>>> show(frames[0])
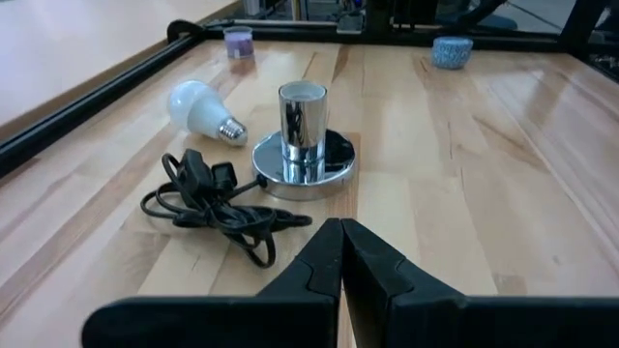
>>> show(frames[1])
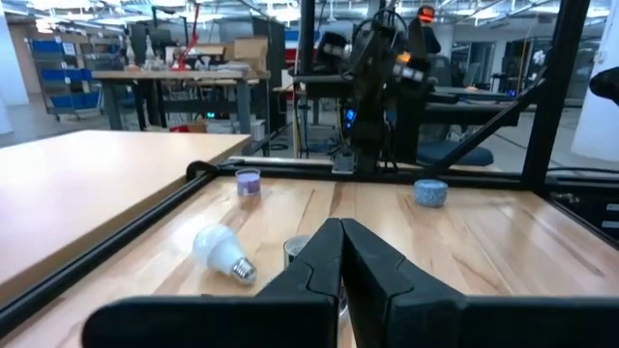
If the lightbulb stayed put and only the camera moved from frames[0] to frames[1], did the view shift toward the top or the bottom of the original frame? the top
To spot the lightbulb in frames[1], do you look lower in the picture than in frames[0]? yes
